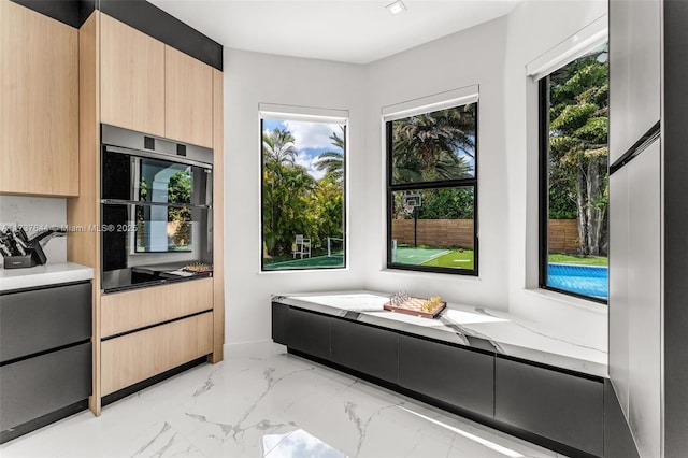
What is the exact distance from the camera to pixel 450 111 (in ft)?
10.0

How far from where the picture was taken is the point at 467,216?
300 centimetres

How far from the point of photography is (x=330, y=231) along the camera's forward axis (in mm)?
3559

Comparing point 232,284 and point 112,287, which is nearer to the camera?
point 112,287

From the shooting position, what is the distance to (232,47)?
3.18m

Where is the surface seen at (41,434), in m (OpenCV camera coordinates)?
(-1.72, 1.17, 2.01)

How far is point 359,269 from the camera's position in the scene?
11.6 feet

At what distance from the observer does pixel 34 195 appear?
7.38 ft

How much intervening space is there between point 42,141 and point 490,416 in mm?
3158

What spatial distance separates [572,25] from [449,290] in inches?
78.3

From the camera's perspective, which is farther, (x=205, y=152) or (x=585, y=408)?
(x=205, y=152)

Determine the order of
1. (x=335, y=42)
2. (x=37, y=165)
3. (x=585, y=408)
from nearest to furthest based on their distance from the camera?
(x=585, y=408), (x=37, y=165), (x=335, y=42)

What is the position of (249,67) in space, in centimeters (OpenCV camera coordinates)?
(-86, -148, 324)

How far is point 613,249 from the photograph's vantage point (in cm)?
133

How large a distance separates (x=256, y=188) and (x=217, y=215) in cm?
44

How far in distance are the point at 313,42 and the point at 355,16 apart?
1.68 feet

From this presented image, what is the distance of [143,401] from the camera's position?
94.0 inches

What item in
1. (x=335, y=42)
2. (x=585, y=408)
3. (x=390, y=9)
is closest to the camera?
(x=585, y=408)

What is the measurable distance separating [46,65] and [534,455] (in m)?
3.65

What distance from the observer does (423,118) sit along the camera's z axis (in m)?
3.23

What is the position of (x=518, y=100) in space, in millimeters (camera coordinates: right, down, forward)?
(1253, -922, 2539)

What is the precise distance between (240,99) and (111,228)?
159 centimetres

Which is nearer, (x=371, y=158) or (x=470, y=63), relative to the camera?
(x=470, y=63)
